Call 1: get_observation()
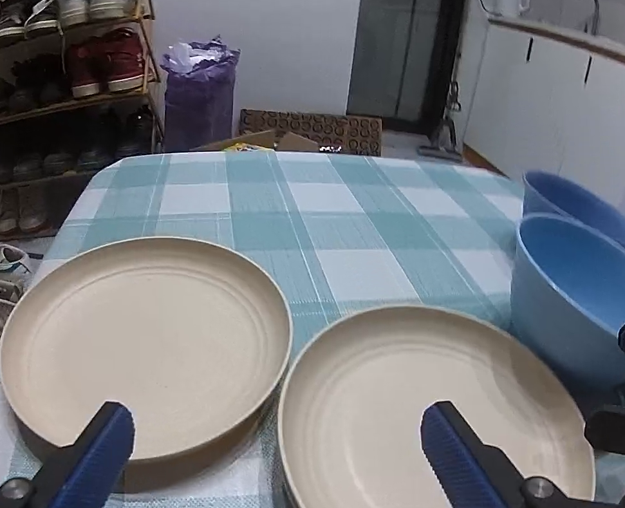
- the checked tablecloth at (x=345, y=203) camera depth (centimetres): 46.3
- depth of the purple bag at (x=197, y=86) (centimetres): 87.1
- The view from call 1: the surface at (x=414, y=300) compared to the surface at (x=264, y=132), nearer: surface at (x=414, y=300)
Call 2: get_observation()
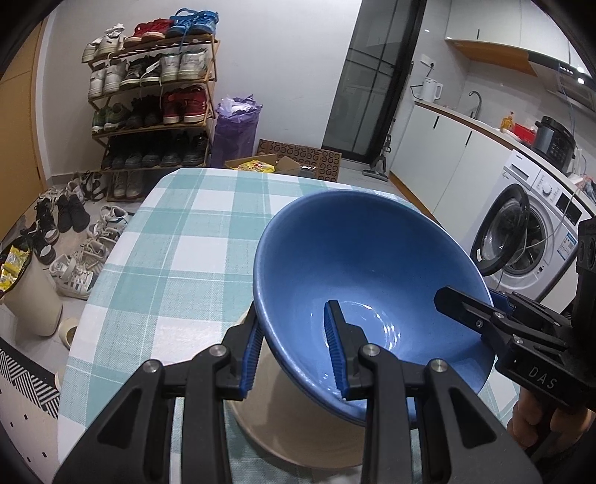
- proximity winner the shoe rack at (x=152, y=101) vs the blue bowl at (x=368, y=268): blue bowl
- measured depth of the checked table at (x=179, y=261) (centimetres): 28.9
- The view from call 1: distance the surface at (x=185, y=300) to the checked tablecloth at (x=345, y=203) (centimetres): 24.1
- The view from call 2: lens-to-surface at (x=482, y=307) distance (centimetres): 10.4
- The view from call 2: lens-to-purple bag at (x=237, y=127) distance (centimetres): 83.1
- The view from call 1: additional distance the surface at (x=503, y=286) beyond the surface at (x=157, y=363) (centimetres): 13.2
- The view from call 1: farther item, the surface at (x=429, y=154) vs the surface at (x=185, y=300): surface at (x=429, y=154)
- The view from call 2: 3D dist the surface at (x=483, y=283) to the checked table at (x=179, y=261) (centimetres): 34.5
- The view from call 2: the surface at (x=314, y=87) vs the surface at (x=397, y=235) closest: surface at (x=397, y=235)
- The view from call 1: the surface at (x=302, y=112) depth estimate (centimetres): 126.9
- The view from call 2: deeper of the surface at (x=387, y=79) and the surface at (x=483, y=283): surface at (x=387, y=79)
